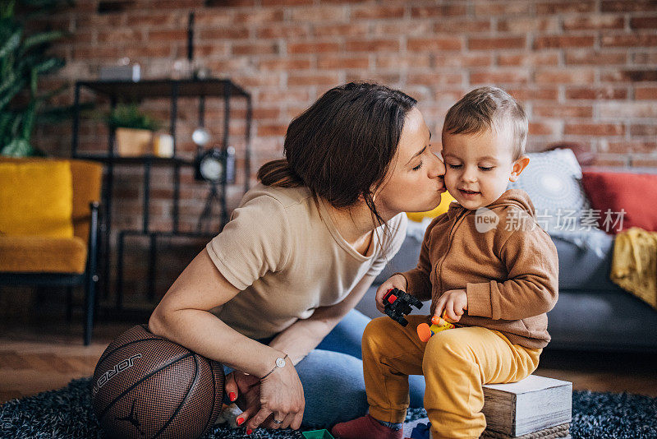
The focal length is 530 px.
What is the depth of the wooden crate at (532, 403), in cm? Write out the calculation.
Opposite edges: (483, 407), (572, 406)
True size ≈ 16.5 cm
Size in pixels = √((572 − 483)² + (407 − 406)²) = 89 px
Depth = focal length × true size / size in pixels = 530 × 16.5 / 89 = 98.3 cm
